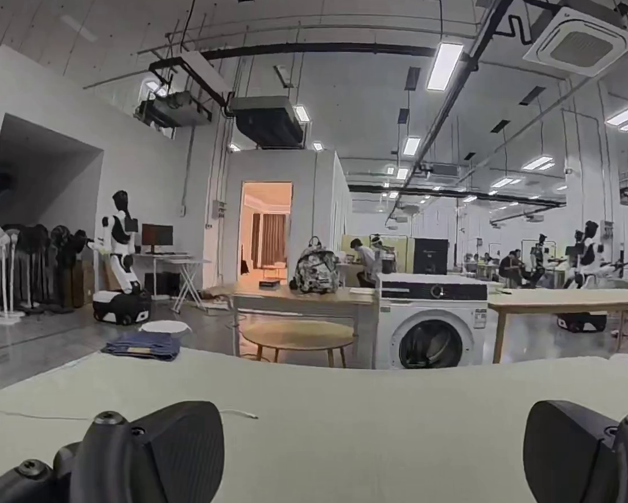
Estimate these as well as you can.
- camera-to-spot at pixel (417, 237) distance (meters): 8.47
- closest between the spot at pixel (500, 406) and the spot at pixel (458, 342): spot at pixel (500, 406)
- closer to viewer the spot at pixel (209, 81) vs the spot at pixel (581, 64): spot at pixel (581, 64)
